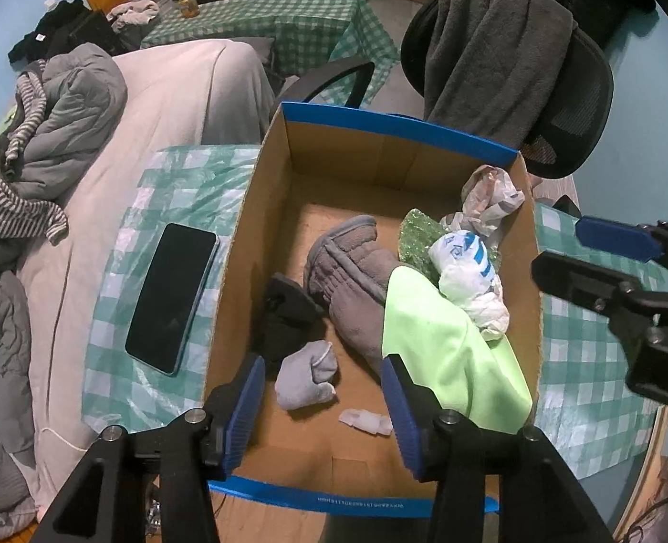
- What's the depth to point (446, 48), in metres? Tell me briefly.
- Point (446, 48) lies at roughly 0.432 metres from the camera.
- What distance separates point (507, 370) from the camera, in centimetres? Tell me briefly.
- In this image, the depth of point (507, 370) is roughly 18.2 centimetres.
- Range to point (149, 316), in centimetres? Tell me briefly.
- The depth of point (149, 316) is 27.0 centimetres.
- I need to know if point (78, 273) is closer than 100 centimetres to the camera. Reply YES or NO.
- YES
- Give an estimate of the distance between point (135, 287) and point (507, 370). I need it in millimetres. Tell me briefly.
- The segment joining point (135, 287) and point (507, 370) has a length of 373 millimetres.
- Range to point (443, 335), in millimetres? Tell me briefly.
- Point (443, 335) appears at a camera distance of 203 millimetres.
